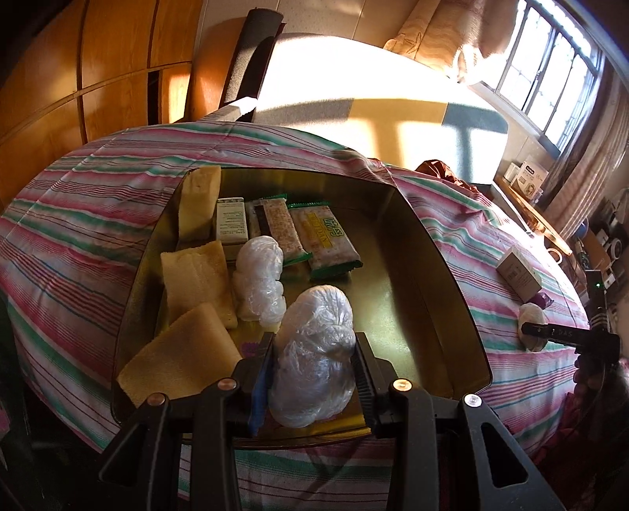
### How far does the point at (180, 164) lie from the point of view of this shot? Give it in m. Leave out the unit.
0.335

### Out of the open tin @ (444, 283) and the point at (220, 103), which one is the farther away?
point at (220, 103)

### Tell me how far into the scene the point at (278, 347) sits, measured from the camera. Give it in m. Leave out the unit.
0.105

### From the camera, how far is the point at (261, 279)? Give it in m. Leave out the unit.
0.177

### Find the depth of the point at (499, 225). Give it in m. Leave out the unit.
0.500

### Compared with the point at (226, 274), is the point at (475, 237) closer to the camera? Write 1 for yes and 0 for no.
0

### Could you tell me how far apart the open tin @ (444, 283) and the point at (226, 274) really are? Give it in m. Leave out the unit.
0.207

